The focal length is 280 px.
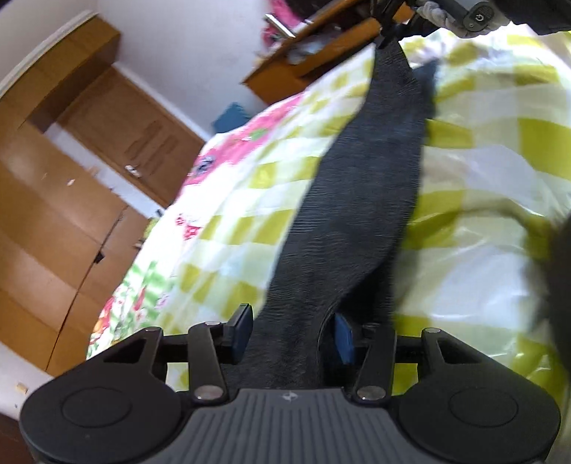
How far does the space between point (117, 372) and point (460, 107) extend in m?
0.323

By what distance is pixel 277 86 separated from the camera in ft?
4.511

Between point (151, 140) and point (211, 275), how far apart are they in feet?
8.620

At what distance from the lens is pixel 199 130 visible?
278.2 cm

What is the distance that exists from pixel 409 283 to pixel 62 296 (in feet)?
7.784

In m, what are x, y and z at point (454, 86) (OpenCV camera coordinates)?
(0.196, -0.173, 0.246)

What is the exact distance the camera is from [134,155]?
2399 mm

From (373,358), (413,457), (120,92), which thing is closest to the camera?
(413,457)

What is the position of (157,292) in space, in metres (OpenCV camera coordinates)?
(-0.300, 0.138, 0.588)

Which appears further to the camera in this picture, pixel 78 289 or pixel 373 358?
pixel 78 289

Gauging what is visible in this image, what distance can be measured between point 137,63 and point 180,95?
0.644 metres

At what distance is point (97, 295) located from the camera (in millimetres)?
1782

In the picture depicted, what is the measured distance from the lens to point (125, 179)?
2359mm

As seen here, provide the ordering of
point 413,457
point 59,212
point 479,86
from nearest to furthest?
point 413,457, point 479,86, point 59,212

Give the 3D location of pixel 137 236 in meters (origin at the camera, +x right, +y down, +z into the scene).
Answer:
(-1.200, 0.026, 2.010)

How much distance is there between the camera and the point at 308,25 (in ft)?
3.216

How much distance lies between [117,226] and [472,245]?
2.287 metres

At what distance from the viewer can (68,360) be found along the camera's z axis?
1.560m

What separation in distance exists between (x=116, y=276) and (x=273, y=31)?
2049mm

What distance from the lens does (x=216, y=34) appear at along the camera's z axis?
160.6 centimetres

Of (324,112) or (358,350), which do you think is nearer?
(358,350)

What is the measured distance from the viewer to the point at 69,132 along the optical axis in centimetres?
199.2

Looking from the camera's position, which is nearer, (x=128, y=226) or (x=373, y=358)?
(x=373, y=358)
